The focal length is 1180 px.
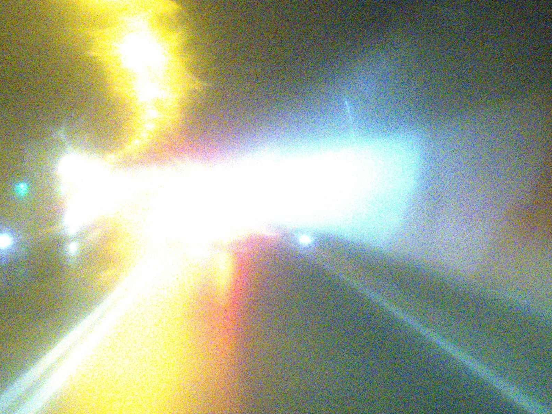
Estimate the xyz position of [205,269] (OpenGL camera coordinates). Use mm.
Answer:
(-1869, -1635, -31107)

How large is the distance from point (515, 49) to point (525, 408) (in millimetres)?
7772

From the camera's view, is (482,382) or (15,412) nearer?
(15,412)

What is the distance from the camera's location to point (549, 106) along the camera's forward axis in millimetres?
14045

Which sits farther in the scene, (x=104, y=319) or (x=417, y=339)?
(x=104, y=319)

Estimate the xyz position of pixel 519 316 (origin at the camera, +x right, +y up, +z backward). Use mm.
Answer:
(2720, -1216, -13244)

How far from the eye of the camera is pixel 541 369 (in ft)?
30.3

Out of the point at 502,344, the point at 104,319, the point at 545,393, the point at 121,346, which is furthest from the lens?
the point at 104,319

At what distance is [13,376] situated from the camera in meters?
9.08

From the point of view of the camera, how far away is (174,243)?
1228 inches

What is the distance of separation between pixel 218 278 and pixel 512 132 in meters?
15.4

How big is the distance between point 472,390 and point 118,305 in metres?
7.01

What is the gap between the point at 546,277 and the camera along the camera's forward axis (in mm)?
13790

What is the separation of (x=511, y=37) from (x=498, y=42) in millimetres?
177

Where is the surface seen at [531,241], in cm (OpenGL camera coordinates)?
(313, -42, -1450)

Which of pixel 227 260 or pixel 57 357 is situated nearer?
pixel 57 357

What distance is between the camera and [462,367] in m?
10.6

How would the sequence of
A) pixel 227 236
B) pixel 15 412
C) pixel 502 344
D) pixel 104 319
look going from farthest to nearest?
pixel 227 236
pixel 104 319
pixel 502 344
pixel 15 412

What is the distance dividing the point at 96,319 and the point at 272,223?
58.8 ft

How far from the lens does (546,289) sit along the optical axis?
13907mm

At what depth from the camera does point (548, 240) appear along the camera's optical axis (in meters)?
14.0

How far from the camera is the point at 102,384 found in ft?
30.9

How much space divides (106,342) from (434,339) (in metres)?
3.31
